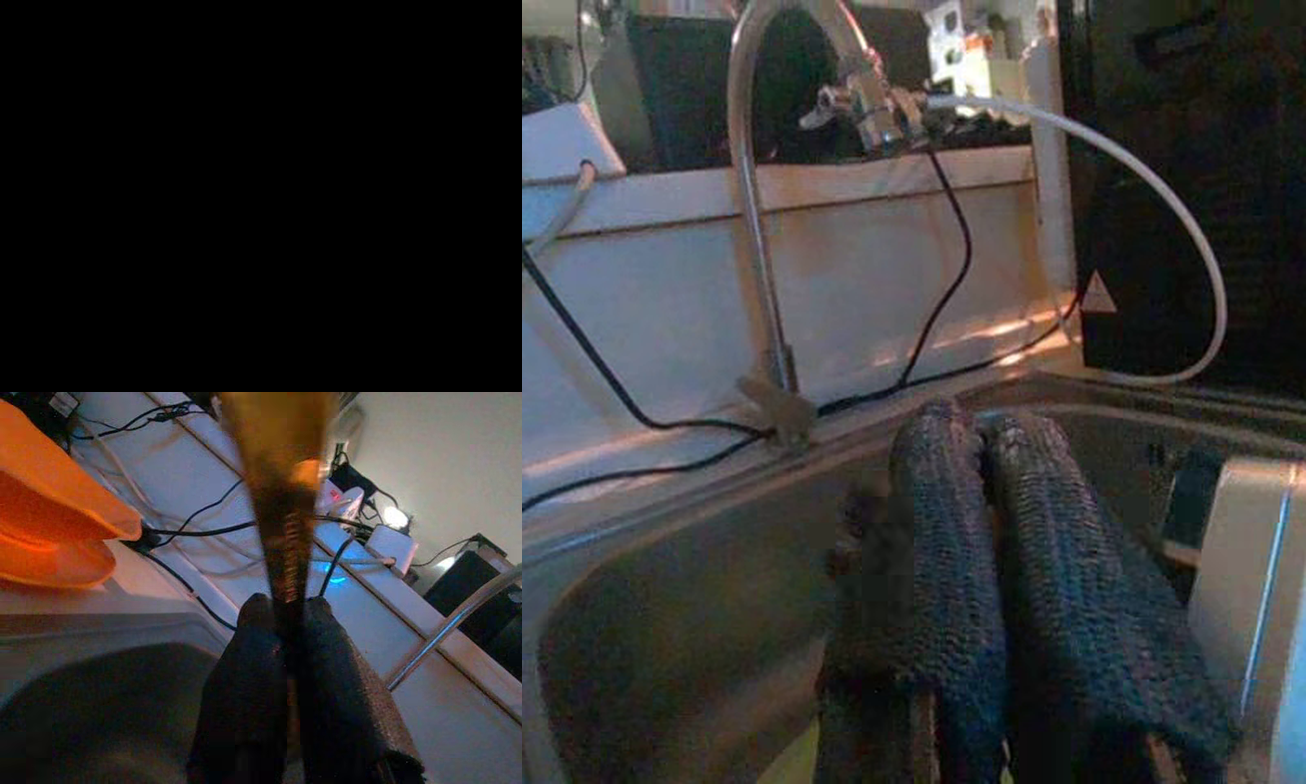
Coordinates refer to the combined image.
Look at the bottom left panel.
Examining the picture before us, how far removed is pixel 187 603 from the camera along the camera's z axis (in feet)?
1.563

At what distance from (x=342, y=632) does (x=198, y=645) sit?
0.336 meters

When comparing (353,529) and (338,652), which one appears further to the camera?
(353,529)

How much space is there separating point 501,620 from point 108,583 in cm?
57.3

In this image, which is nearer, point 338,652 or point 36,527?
point 338,652

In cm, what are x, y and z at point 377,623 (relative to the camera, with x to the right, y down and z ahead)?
(17.2, 5.8, 48.6)

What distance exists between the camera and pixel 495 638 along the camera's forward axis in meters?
0.517

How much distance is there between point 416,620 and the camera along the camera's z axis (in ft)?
1.509

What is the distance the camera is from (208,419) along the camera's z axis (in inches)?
20.74

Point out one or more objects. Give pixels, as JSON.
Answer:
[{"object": "thin brown utensil", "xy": [282, 489]}]

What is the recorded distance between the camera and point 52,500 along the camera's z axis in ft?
0.641

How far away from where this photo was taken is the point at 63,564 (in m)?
0.269

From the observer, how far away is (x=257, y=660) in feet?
0.213

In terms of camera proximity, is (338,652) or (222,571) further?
(222,571)

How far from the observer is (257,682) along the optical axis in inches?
2.40

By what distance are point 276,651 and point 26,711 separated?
0.529 feet

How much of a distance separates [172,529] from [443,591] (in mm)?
464

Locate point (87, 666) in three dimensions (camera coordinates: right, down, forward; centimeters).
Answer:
(-11.4, 5.4, 21.4)
